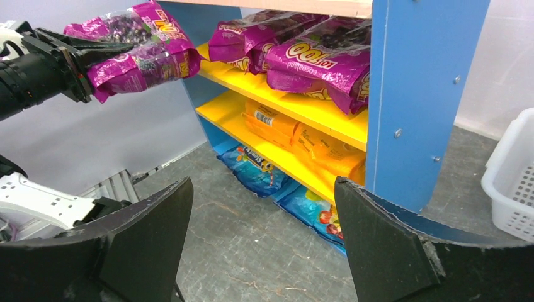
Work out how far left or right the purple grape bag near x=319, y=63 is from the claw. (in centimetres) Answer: 5.8 right
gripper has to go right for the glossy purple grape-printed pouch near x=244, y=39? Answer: Nope
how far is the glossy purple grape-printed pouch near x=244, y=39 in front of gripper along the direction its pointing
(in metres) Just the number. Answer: 0.271
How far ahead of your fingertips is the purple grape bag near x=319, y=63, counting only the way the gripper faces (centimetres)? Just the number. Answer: 17.3
